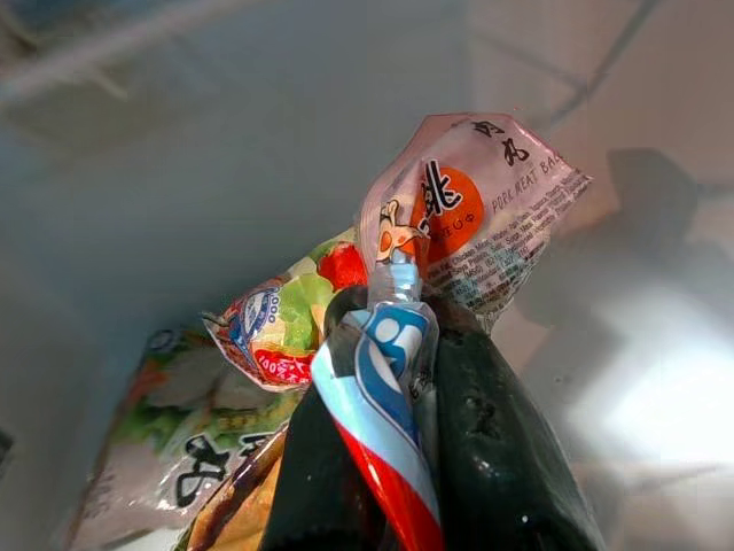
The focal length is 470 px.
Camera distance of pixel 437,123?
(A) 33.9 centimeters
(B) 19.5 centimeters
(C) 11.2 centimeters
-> (C)
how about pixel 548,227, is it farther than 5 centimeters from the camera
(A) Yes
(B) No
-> (A)
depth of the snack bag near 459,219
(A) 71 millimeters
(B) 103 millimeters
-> (B)
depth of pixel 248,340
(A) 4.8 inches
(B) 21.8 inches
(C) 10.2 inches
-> (A)
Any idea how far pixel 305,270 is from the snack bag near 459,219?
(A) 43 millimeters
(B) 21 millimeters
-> (A)
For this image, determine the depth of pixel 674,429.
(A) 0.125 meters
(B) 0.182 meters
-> (B)
